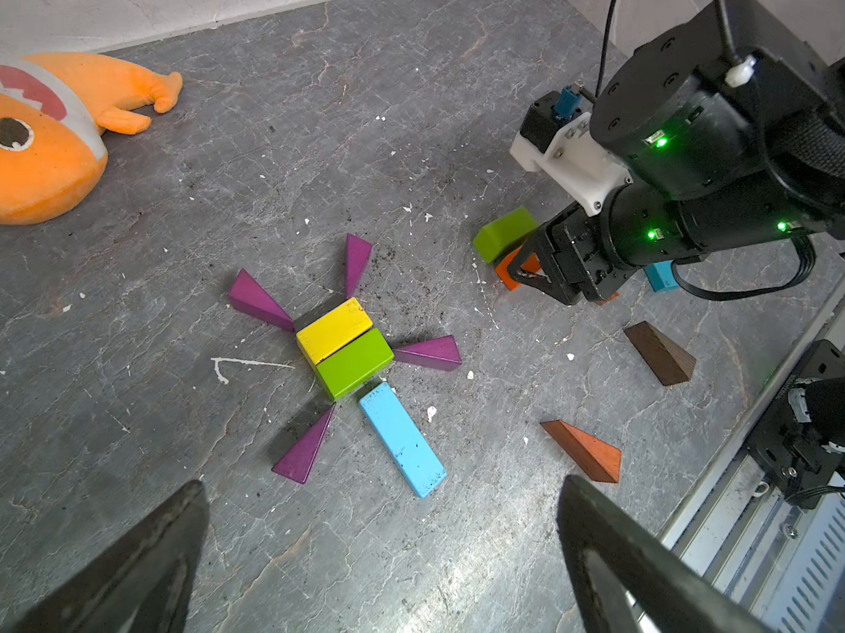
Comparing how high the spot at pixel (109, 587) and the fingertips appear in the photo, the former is lower.
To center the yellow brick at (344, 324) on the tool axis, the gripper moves 0.032m to the left and 0.062m down.
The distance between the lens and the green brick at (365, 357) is 0.292m.
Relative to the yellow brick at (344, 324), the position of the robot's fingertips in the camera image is lower.
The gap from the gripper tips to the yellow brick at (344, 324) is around 0.209m.
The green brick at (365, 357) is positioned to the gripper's left.
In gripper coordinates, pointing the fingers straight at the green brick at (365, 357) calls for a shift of 0.014m to the left and 0.081m down.
